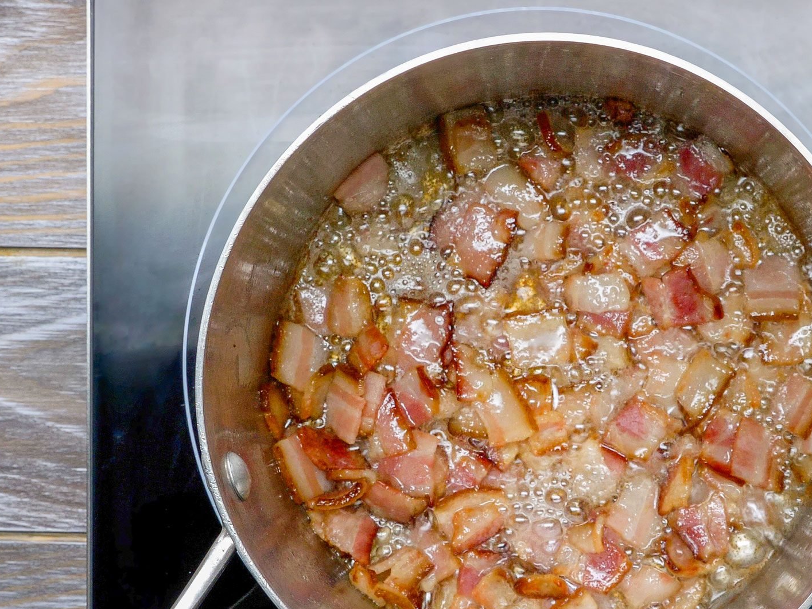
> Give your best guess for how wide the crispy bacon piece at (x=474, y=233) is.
~2.5 cm
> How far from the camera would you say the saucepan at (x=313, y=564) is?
~31.4 cm
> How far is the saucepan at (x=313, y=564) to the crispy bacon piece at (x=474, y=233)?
~11.2 cm
